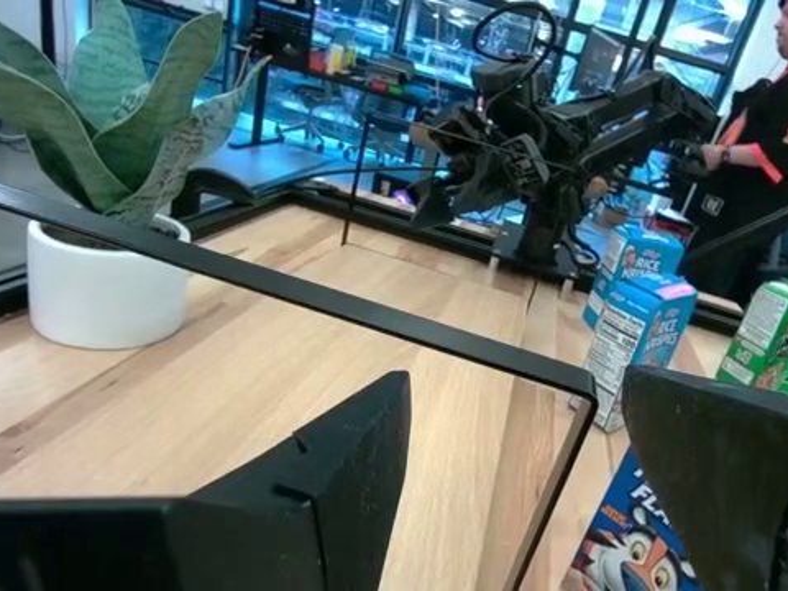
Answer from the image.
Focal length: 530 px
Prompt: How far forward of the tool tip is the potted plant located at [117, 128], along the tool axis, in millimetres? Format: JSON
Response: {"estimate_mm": 223}

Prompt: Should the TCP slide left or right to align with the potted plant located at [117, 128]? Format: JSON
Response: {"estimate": "left"}

